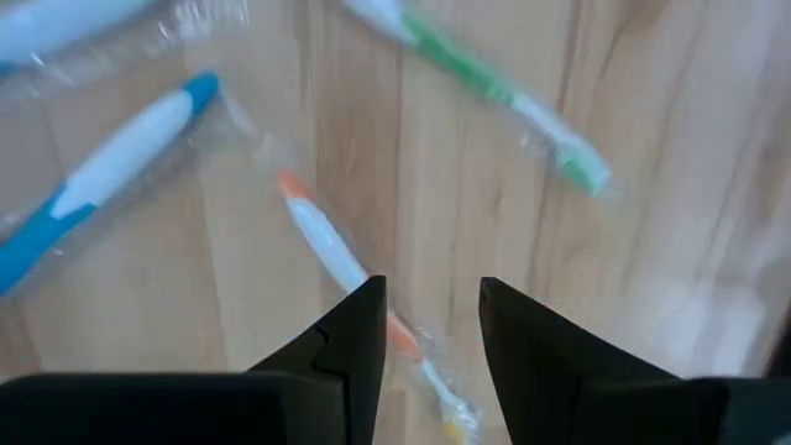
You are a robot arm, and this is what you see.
For alignment with the orange-and-white toothbrush at <323, 236>, would you move the gripper left or right?
left
How much distance separates the camera from the orange-and-white toothbrush at <323, 236>?
174 mm
